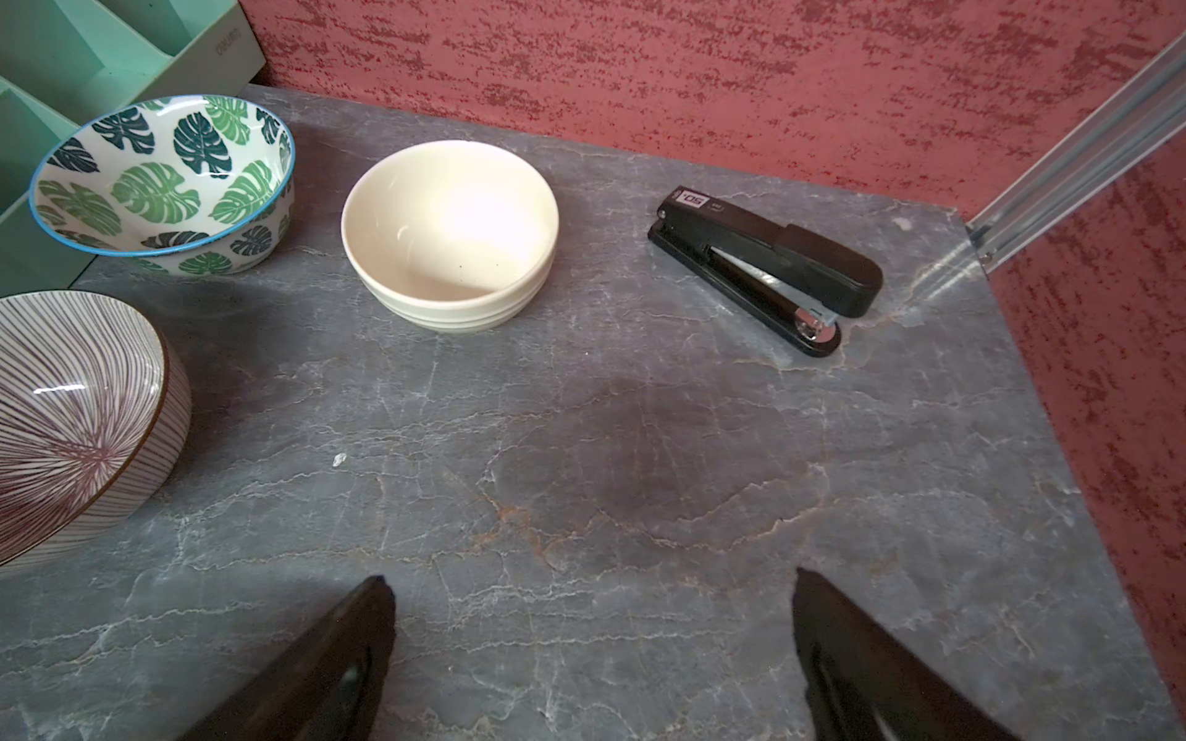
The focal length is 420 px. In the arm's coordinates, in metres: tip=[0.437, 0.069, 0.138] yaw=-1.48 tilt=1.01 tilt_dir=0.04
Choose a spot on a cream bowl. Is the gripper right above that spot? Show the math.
Cream bowl: at (451, 217)
Spot straight below the gripper: (563, 618)
Error right in the image ≈ -0.082 m
Error up in the image ≈ 0.208 m
Image right, in the arm's axes = (cos(yaw), sin(yaw)) = (cos(-1.48), sin(-1.48)) = (0.091, -0.996)
Image up, in the arm's axes = (-sin(yaw), cos(yaw)) = (0.996, 0.091)
Move = error right × image right + error up × image up = -0.082 × (0.091, -0.996) + 0.208 × (0.996, 0.091) = (0.200, 0.101) m
New position = tip + move = (0.437, 0.069) + (0.200, 0.101) = (0.637, 0.170) m
Length of the move = √(0.200² + 0.101²) = 0.224 m
Lined up (within 0.02 m)? 0.224 ≥ 0.02, so no
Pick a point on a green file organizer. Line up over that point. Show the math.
Green file organizer: at (158, 63)
Spot straight below the gripper: (563, 618)
Error right in the image ≈ -0.301 m
Error up in the image ≈ 0.311 m
Image right, in the arm's axes = (cos(yaw), sin(yaw)) = (cos(-1.48), sin(-1.48)) = (0.091, -0.996)
Image up, in the arm's axes = (-sin(yaw), cos(yaw)) = (0.996, 0.091)
Move = error right × image right + error up × image up = -0.301 × (0.091, -0.996) + 0.311 × (0.996, 0.091) = (0.282, 0.328) m
New position = tip + move = (0.437, 0.069) + (0.282, 0.328) = (0.719, 0.397) m
Length of the move = √(0.282² + 0.328²) = 0.433 m
Already lined up (within 0.02 m)? 0.433 ≥ 0.02, so no
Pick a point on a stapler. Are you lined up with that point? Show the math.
Stapler: at (792, 276)
Spot straight below the gripper: (563, 618)
Error right in the image ≈ 0.136 m
Error up in the image ≈ 0.175 m
Image right, in the arm's axes = (cos(yaw), sin(yaw)) = (cos(-1.48), sin(-1.48)) = (0.091, -0.996)
Image up, in the arm's axes = (-sin(yaw), cos(yaw)) = (0.996, 0.091)
Move = error right × image right + error up × image up = 0.136 × (0.091, -0.996) + 0.175 × (0.996, 0.091) = (0.187, -0.120) m
New position = tip + move = (0.437, 0.069) + (0.187, -0.120) = (0.624, -0.051) m
Length of the move = √(0.187² + (-0.120)²) = 0.222 m
Lined up (within 0.02 m)? 0.222 ≥ 0.02, so no
